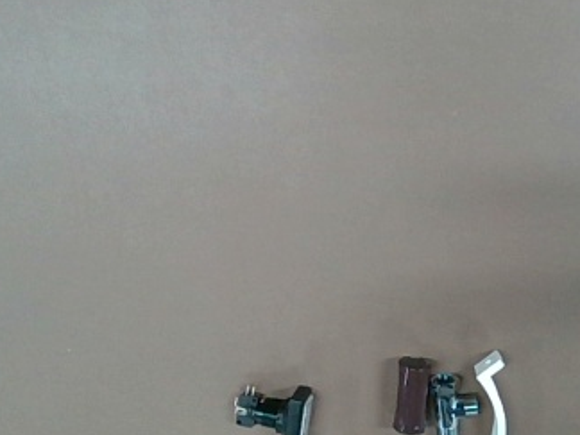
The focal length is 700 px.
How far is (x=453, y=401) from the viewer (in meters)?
0.577

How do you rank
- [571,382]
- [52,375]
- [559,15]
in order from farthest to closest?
[52,375]
[571,382]
[559,15]

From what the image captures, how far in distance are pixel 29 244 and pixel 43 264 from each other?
20 millimetres

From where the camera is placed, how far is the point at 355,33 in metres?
0.559

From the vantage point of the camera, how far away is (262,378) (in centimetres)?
60.9

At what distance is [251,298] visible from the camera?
1.966 feet

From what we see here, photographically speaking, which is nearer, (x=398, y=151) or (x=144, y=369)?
(x=398, y=151)

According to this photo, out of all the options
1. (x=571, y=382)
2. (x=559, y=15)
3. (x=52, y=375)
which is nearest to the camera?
(x=559, y=15)

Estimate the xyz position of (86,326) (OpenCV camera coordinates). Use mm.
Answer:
(-172, 94, 616)

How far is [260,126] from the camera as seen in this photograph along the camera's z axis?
0.577 meters

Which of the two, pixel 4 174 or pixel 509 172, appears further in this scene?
pixel 4 174

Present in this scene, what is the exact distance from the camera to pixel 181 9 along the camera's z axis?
1.867 feet

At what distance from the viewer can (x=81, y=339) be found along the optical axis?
618 millimetres

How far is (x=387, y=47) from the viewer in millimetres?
558

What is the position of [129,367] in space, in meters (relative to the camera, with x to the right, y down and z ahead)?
(-0.137, 0.131, 0.618)

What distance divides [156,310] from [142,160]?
0.128m

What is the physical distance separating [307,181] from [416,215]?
3.76 inches

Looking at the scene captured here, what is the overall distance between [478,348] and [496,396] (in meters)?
0.044

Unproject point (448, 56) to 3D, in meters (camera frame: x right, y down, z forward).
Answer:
(0.129, -0.130, 0.555)

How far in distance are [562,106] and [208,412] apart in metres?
0.402

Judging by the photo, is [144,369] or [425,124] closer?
[425,124]

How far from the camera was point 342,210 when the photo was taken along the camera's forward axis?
22.88 inches

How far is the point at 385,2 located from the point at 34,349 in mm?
417
